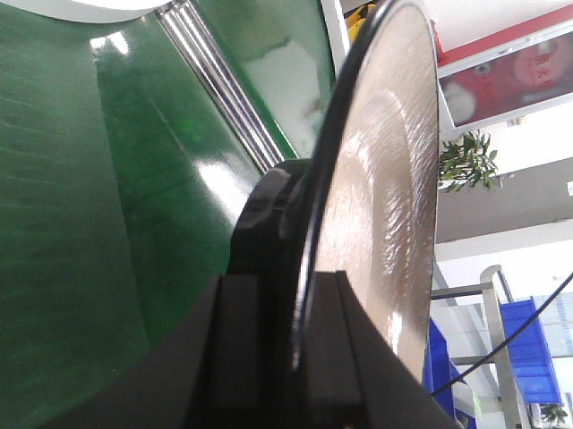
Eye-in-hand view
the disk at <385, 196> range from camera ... 22.5 centimetres
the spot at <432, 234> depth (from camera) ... 26.2 centimetres
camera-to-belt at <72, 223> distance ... 34.0 centimetres
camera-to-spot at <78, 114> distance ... 37.5 centimetres
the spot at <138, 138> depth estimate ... 42.4 centimetres
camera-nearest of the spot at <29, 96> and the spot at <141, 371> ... the spot at <141, 371>
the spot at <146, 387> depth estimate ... 7.0 centimetres
